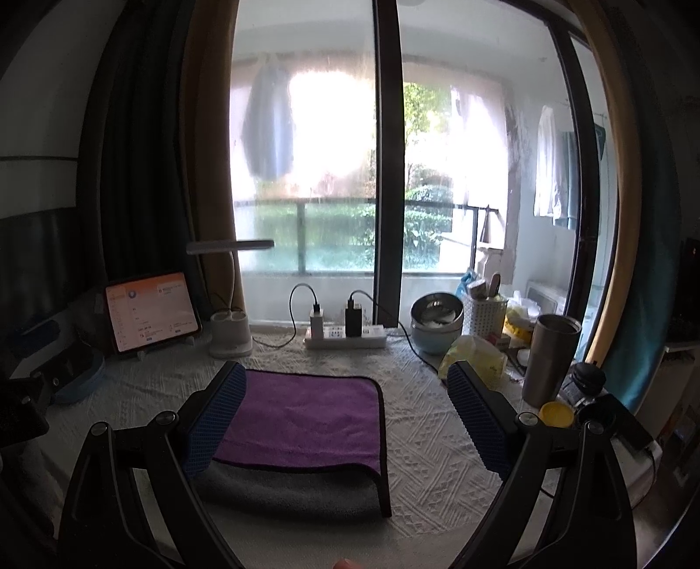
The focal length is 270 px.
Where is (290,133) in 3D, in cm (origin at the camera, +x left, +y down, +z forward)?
(15.9, -43.6, 67.1)

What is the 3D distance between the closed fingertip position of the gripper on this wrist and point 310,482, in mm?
241

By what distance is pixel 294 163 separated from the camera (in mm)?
699

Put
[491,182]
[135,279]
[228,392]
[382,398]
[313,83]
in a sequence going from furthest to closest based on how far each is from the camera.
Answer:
[491,182]
[313,83]
[135,279]
[382,398]
[228,392]

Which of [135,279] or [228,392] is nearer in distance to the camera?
[228,392]

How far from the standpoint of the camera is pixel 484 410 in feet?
0.26

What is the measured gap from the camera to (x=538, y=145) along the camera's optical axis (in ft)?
2.31

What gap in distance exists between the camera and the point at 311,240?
0.77 meters

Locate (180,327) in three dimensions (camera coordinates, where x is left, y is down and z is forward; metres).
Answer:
(0.415, 0.103, 0.580)

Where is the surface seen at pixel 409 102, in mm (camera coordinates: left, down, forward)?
(-185, -541, 644)

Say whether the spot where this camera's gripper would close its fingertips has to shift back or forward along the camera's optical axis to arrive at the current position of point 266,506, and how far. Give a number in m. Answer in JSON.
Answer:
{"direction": "forward", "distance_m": 0.080}

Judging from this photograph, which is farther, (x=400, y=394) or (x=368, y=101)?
(x=368, y=101)

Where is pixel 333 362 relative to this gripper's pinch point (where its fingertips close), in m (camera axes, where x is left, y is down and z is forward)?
(0.028, 0.124, 0.428)

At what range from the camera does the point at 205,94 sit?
0.47 meters

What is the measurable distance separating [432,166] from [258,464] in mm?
811

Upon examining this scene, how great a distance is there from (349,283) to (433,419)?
0.52m

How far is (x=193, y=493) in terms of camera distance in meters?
0.04

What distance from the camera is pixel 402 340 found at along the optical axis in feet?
2.12

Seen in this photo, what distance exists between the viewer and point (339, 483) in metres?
0.26

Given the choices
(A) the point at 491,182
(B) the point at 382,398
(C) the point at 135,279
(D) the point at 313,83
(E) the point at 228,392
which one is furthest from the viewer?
(A) the point at 491,182

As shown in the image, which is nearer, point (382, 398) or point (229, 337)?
point (382, 398)

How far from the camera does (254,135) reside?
66.1 centimetres

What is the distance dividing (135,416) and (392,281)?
71.0 cm

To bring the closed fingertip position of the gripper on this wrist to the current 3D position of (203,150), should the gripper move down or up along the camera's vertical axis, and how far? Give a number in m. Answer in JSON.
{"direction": "up", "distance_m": 0.367}

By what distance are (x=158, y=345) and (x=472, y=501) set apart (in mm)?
690

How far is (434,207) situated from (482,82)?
0.51 m

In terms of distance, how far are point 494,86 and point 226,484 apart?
3.901 feet
